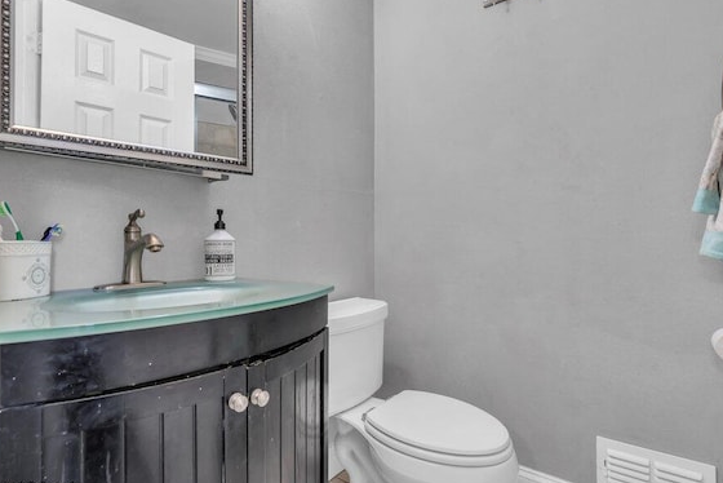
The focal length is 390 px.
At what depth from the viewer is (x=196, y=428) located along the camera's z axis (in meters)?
0.70

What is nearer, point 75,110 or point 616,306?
point 75,110

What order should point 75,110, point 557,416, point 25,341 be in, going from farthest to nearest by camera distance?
point 557,416 > point 75,110 > point 25,341

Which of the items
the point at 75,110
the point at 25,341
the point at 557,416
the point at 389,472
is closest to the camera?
the point at 25,341

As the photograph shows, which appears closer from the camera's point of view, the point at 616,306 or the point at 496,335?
the point at 616,306

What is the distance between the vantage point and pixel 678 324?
123cm

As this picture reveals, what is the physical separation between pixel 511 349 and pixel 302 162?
1.13m

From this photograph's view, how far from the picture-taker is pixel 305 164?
5.30 feet

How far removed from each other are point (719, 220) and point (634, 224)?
0.83ft

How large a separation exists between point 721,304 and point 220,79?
5.56ft

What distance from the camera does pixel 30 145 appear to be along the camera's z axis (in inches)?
35.9

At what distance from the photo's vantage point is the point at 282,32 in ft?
5.06

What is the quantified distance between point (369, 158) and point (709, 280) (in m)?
1.38

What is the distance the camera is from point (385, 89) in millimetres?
1941

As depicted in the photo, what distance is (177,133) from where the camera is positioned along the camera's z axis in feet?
3.84

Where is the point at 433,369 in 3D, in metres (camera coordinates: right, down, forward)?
(0.33, 0.58, 1.78)

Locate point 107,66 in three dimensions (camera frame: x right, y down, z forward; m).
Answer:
(-0.68, -0.47, 1.05)

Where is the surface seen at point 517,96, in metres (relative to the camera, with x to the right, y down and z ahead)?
(0.61, -0.57, 1.54)

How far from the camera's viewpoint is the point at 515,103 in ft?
5.05

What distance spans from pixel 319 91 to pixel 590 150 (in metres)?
1.09

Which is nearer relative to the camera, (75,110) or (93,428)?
(93,428)

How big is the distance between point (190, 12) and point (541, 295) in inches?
61.1

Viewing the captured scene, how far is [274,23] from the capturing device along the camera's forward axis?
4.96ft
